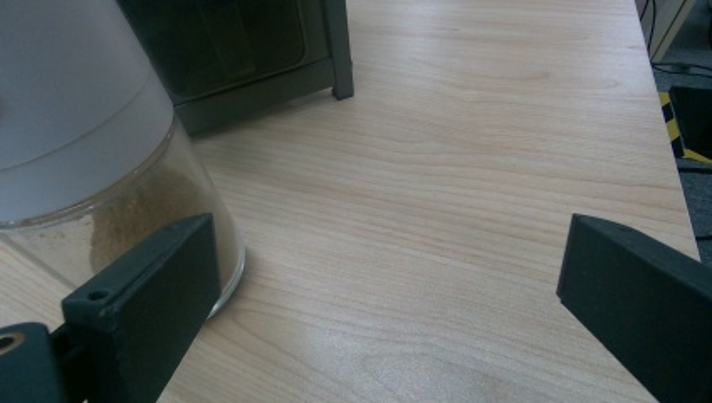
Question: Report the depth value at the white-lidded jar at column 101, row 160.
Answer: about 58 mm

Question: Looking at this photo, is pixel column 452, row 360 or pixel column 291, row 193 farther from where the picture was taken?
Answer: pixel column 291, row 193

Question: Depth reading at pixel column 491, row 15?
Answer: about 213 mm

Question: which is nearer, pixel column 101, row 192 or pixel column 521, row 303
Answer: pixel column 101, row 192

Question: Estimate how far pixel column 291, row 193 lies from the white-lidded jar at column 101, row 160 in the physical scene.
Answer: about 76 mm

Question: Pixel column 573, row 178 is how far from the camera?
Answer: about 125 mm

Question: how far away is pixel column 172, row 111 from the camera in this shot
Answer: about 73 mm

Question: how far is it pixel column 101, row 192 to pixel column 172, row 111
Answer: about 22 mm

